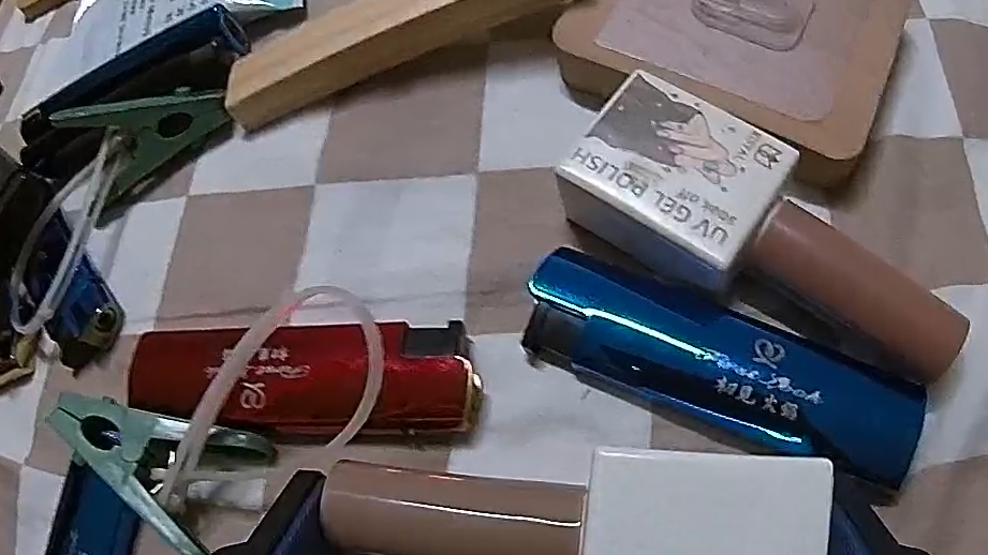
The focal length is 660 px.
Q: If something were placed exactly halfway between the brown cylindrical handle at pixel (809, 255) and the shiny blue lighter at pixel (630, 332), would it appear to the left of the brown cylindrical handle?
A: Yes
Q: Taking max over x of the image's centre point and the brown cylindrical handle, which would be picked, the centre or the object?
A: The object
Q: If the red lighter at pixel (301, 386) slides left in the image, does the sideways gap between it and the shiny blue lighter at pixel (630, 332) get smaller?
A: No
